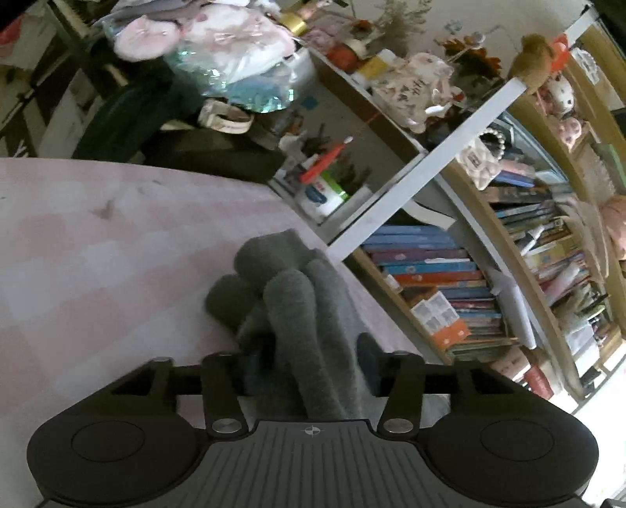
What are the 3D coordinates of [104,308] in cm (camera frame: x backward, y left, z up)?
(-10.6, 9.4, -1.7)

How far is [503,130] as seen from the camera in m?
0.49

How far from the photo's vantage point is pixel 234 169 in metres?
0.42

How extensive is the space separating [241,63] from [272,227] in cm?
24.2

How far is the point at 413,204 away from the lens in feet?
1.92

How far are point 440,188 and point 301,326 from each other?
74.3 cm

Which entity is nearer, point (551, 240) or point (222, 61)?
point (222, 61)

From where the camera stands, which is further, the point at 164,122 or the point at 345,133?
the point at 345,133

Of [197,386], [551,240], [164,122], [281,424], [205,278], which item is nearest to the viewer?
[281,424]

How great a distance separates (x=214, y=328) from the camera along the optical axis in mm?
162

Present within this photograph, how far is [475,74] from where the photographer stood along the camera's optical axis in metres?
0.62

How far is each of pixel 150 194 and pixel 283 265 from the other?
13.6 cm

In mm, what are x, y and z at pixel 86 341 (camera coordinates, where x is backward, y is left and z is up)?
(-88, 90, -28)

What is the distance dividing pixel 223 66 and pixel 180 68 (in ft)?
0.19

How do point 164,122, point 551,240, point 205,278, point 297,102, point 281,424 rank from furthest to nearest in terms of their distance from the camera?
point 297,102
point 551,240
point 164,122
point 205,278
point 281,424

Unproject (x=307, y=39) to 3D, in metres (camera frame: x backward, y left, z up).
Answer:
(-0.555, 0.015, 0.568)

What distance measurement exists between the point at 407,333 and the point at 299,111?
0.71 m

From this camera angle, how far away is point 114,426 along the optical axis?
50mm

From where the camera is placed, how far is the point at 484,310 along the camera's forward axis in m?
0.65

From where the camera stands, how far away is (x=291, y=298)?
13.0 cm

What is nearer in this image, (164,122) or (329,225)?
(164,122)

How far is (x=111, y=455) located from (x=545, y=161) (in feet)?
2.61

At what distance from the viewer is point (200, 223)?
0.24m
